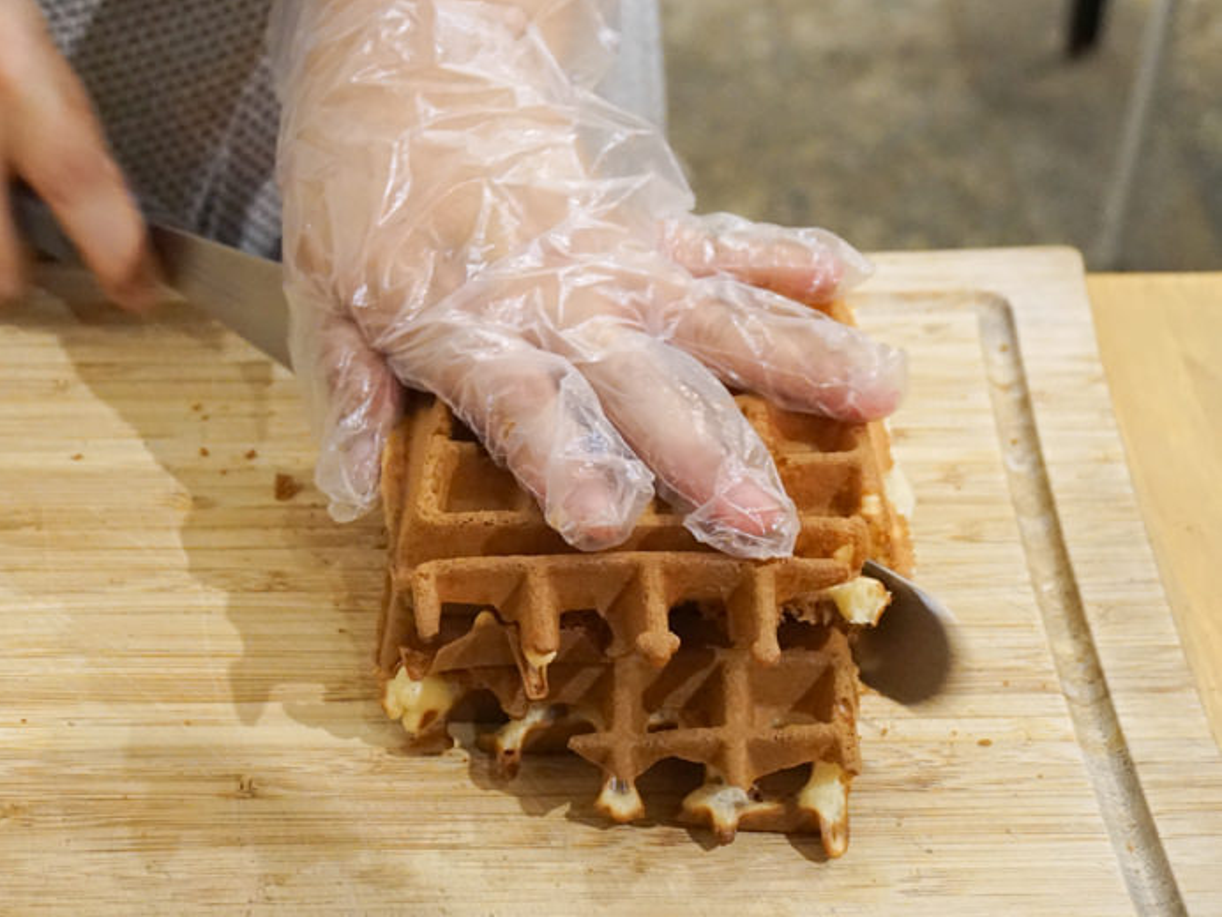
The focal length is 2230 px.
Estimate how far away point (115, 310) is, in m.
0.765
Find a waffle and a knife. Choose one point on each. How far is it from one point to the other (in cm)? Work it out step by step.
Waffle: at (643, 624), depth ≈ 59.6 cm
Knife: at (191, 274), depth ≈ 73.7 cm
Offset in the image plane ≈ 16.9 cm
Depth offset = 73.7 - 59.6 = 14.1 cm
Distance = √(offset in the image plane² + depth offset²) = √(16.9² + 14.1²) = 22.0 cm
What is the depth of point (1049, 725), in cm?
64.5
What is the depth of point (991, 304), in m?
0.757
